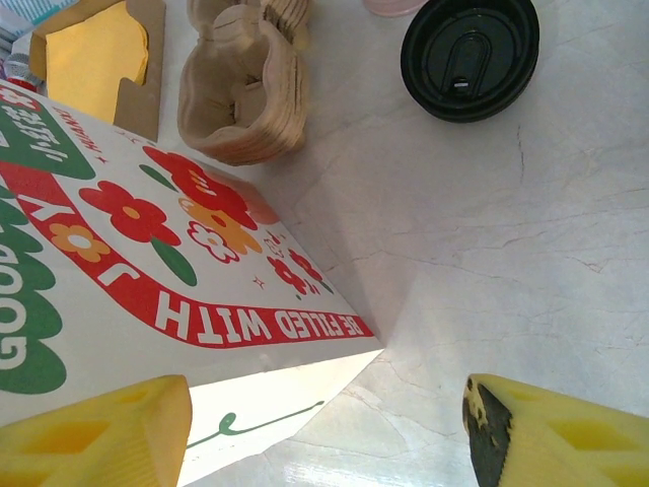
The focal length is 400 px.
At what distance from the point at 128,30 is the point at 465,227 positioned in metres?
0.479

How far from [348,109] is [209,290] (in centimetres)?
24.6

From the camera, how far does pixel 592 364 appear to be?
0.797 ft

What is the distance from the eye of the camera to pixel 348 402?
1.026ft

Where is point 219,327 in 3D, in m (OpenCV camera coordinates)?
(-0.041, 0.034, 0.163)

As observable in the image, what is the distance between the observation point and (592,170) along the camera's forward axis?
10.28 inches

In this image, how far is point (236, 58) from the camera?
340mm

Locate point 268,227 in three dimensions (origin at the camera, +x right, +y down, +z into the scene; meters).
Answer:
(-0.042, -0.014, 0.323)

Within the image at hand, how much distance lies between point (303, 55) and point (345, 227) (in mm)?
186

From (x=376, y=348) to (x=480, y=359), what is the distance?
7.2 centimetres

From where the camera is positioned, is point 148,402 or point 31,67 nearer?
point 148,402

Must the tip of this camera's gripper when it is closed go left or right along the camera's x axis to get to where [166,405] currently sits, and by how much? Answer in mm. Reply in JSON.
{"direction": "left", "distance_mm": 33}

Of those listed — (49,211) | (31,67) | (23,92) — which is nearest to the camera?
(49,211)

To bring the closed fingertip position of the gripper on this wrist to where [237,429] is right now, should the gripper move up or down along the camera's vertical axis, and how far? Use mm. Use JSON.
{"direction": "down", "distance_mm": 61}

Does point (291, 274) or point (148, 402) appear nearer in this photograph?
point (148, 402)

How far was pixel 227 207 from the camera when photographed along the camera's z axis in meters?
0.283

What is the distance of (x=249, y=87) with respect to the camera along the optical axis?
1.183 feet

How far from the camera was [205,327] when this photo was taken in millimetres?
156

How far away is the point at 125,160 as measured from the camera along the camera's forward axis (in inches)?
8.74

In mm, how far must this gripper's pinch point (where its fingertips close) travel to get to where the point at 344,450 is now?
249

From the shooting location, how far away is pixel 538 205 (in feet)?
0.895

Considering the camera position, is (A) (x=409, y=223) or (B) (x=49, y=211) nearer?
(B) (x=49, y=211)

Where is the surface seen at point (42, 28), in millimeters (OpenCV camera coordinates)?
(-394, -307, 561)

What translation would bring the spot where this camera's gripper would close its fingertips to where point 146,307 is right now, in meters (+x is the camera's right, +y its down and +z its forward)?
(-0.061, -0.013, 0.044)

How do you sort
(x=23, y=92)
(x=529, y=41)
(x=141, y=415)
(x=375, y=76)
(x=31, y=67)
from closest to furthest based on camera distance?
(x=141, y=415), (x=23, y=92), (x=529, y=41), (x=375, y=76), (x=31, y=67)

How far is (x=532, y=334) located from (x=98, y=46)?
601mm

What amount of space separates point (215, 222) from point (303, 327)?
8.2cm
